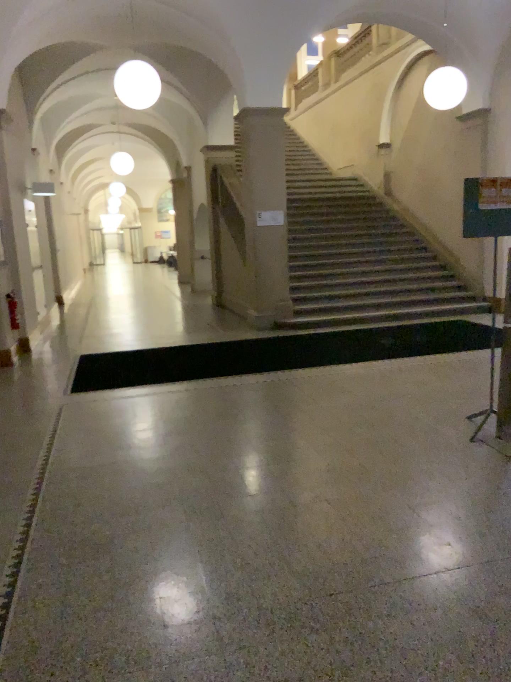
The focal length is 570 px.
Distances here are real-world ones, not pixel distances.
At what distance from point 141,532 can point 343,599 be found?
1129 mm

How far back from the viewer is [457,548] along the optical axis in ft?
8.77

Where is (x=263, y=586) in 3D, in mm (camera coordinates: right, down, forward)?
(40, 1094, 2461)

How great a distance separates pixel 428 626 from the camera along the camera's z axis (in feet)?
7.18

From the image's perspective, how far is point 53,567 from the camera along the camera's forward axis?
2.68 meters

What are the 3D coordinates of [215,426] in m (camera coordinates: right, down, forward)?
(-0.31, 0.73, 4.50)

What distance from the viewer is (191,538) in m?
2.88

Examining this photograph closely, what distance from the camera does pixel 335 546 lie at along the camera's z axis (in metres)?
2.75

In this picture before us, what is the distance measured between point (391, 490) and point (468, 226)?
73.3 inches

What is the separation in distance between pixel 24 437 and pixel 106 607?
2401mm

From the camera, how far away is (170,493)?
339 cm

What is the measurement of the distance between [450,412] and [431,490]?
1.38m

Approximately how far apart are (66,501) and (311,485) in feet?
4.77

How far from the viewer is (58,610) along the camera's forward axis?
7.75 feet

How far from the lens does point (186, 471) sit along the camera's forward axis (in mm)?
3678

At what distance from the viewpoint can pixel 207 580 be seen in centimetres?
251

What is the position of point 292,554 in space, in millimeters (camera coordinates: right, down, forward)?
(182, 1045, 2693)
